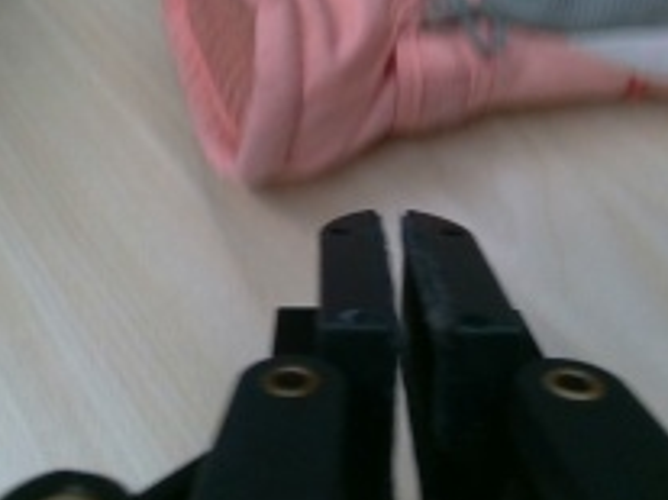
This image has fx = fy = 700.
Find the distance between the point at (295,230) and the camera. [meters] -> 0.168
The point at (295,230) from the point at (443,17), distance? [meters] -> 0.059
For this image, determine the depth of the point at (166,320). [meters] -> 0.160
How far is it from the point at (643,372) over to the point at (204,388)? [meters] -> 0.092
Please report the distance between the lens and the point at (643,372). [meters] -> 0.147
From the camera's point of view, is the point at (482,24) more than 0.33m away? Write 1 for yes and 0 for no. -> 0
